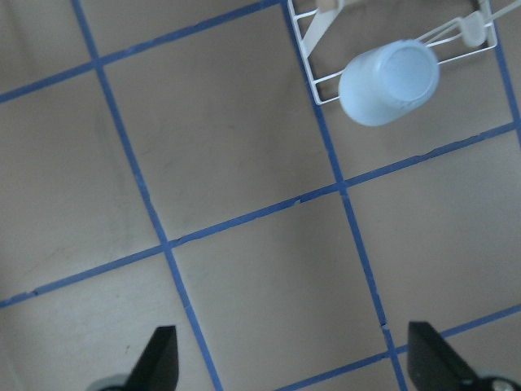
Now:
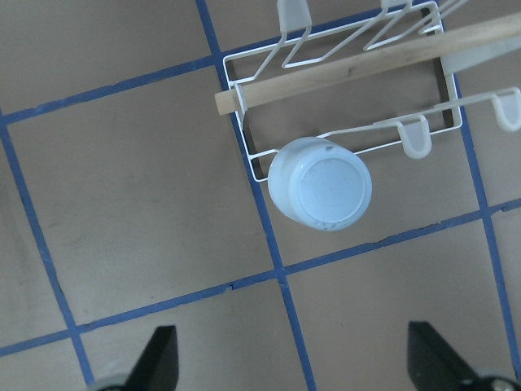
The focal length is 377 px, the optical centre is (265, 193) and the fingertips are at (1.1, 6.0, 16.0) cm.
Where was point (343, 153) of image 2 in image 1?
[415, 43]
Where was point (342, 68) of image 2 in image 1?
out of view
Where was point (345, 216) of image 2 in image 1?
[419, 95]
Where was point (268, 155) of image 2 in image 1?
[328, 80]
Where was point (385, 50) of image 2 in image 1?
out of view
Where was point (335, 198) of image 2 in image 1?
[411, 80]
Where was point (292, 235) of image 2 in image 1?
[351, 152]
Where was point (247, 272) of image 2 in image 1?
[313, 186]
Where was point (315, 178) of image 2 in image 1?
[394, 64]
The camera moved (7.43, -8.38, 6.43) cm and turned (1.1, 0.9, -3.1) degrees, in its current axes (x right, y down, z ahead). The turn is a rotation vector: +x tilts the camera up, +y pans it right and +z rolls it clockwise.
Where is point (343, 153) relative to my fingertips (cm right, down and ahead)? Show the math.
In image 1: (415, 43)
Lens distortion: small
With the camera's turn undone = (415, 43) rotated by (-1.1, -0.9, 3.1) degrees = (415, 60)
Parallax in y = 60 − 153 = -93 px
Pixels from centre = 60 − 193 = -133 px
Depth = (focal length × move down − pixels from centre × move ahead) ÷ parallax = (377 × (-8.38) − (-133) × 6.43) ÷ (-93) = (-3159.26 − (-855.19)) ÷ (-93) = -2304.07 ÷ (-93) = 24.8 cm
Right of the camera = (x − centre x) × depth ÷ focal length = (343 − 265) × 24.8 ÷ 377 = 5.1 cm
Down from the camera = (y − centre y) × depth ÷ focal length = (153 − 193) × 24.8 ÷ 377 = -2.6 cm
From the fingertips = (right, down, depth) − fingertips = (5.1, -2.6, 24.8) − (1.1, 6.0, 16.0) = (4.0, -8.6, 8.8) cm
Between the fingers? no
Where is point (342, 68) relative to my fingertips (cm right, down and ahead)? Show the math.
In image 1: out of view, so can't triangulate
Depth ≈ 22.9 cm
Right of the camera = (x − centre x) × depth ÷ focal length = (342 − 265) × 22.9 ÷ 377 = 4.7 cm
Down from the camera = (y − centre y) × depth ÷ focal length = (68 − 193) × 22.9 ÷ 377 = -7.6 cm
From the fingertips = (right, down, depth) − fingertips = (4.7, -7.6, 22.9) − (1.1, 6.0, 16.0) = (3.6, -13.6, 6.9) cm
Between the fingers? no
